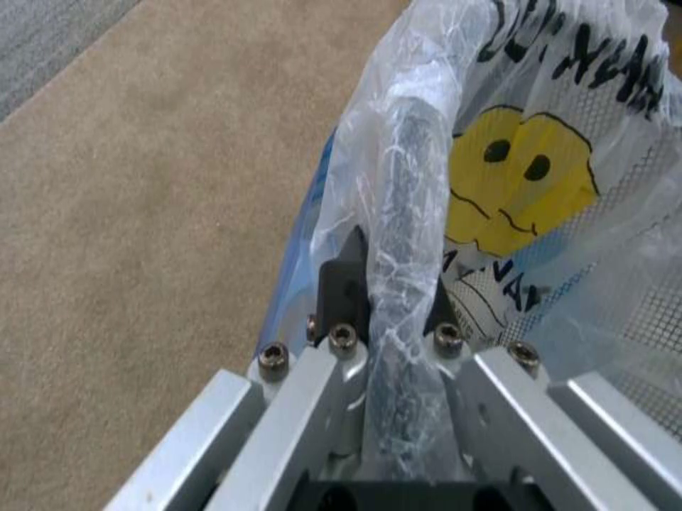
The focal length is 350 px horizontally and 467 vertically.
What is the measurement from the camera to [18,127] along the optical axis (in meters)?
0.51

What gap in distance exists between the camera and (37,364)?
0.38 metres

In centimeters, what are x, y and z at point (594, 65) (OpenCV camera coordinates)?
(10.8, -6.3, 14.9)

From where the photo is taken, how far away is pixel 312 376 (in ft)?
0.28

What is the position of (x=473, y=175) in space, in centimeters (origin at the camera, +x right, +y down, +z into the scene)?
(7.3, -3.5, 19.4)

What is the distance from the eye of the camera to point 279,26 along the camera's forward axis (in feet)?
2.35

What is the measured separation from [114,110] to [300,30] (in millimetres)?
372

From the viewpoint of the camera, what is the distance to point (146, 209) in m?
0.48

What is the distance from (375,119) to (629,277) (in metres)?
0.16

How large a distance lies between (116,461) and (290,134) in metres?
0.42

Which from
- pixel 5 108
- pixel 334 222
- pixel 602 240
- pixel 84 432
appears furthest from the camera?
pixel 5 108

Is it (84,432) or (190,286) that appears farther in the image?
(190,286)

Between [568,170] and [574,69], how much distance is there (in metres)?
0.04

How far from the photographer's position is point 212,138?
0.56 m

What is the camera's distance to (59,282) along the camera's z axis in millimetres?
420

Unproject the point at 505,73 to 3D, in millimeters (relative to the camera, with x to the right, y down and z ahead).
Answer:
(72, -62, 155)

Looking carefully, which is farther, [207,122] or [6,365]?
[207,122]

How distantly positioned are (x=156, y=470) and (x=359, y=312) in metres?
0.06

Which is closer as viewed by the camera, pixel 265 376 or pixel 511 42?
pixel 265 376

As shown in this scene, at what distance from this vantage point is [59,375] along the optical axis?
377mm

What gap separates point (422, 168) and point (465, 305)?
0.18m

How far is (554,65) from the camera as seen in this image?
0.498ft

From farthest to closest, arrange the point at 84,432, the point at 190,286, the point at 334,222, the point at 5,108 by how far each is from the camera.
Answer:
the point at 5,108 → the point at 190,286 → the point at 84,432 → the point at 334,222
